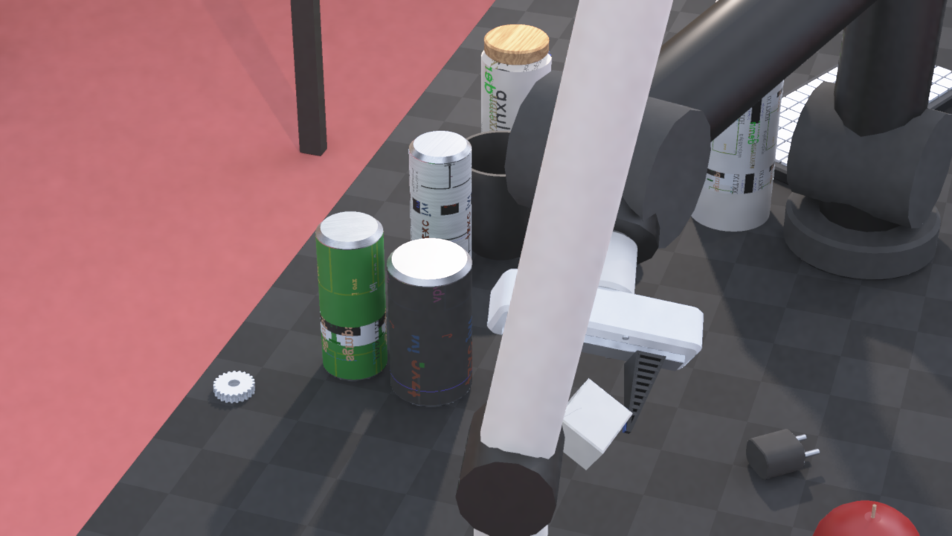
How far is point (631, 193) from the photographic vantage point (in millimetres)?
1237

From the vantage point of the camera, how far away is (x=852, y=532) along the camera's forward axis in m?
1.187

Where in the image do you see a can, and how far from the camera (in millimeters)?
(352, 295), 1391 millimeters

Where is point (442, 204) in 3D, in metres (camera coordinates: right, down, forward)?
(-0.029, -0.054, 1.500)

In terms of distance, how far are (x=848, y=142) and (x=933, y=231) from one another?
0.396 feet

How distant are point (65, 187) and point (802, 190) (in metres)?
2.280

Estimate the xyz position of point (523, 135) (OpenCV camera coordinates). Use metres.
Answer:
(0.034, -0.095, 1.275)

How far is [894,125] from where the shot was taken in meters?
1.515

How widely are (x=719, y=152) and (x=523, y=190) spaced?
1.169ft

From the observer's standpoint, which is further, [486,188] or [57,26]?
[57,26]

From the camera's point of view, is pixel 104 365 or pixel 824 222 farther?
pixel 104 365

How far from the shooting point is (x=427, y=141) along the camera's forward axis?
1.503m

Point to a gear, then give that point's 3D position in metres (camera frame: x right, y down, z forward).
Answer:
(234, 386), at (-0.194, 0.095, 1.423)

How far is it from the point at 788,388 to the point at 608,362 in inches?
5.79

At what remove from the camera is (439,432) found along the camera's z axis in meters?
1.386

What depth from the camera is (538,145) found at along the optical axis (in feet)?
4.161

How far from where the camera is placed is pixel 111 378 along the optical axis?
3.026 metres

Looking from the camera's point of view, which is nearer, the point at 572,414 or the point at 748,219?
the point at 572,414

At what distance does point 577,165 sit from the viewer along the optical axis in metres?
0.902
